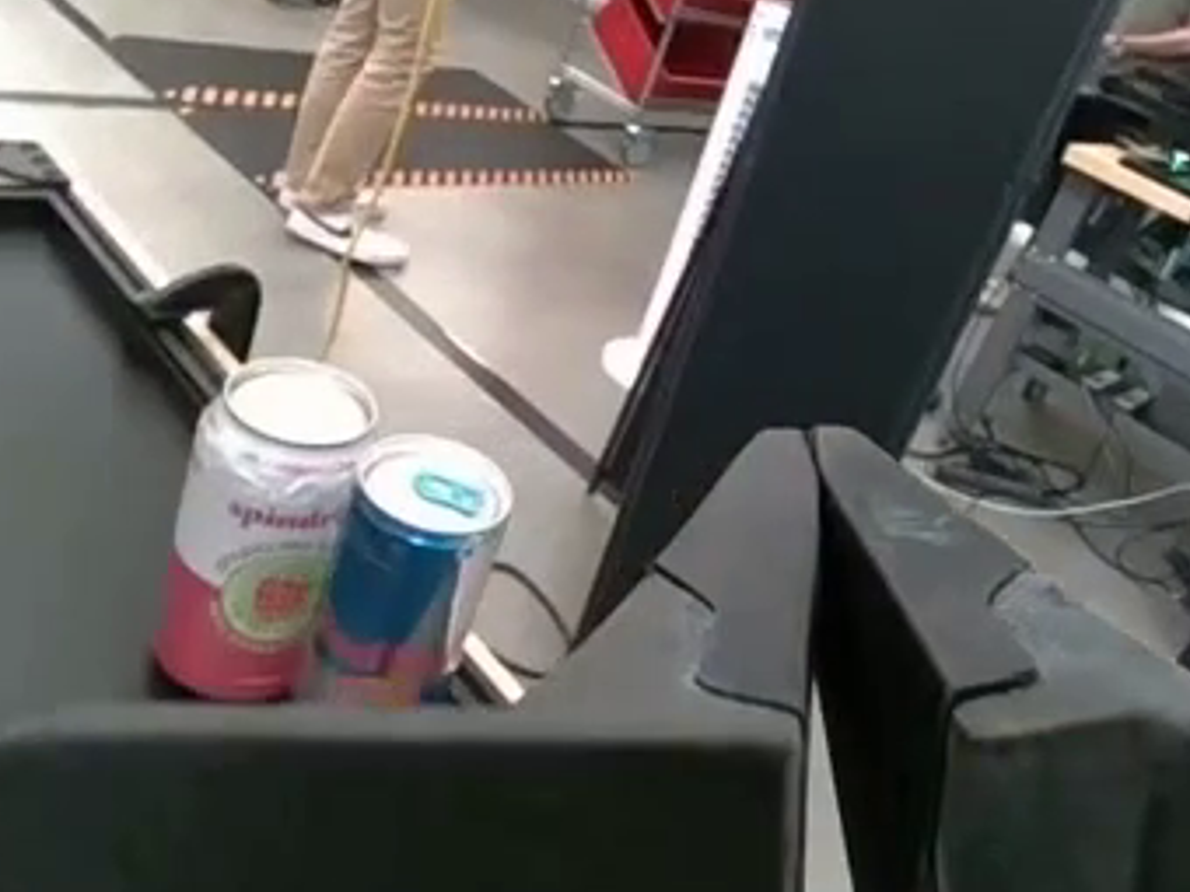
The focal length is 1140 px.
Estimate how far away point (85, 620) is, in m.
0.45
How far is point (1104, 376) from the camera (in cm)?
300.6
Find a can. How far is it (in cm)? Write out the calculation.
Pixel: (435, 501)
Endpoints: (341, 558), (479, 594)
Size in pixels = √((479 - 341)² + (594 - 558)²) = 143 px
Actual size ≈ 4.8 cm
Depth = focal length × actual size / size in pixels = 1140 × 4.8 / 143 = 38.3 cm
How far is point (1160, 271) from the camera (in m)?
2.75
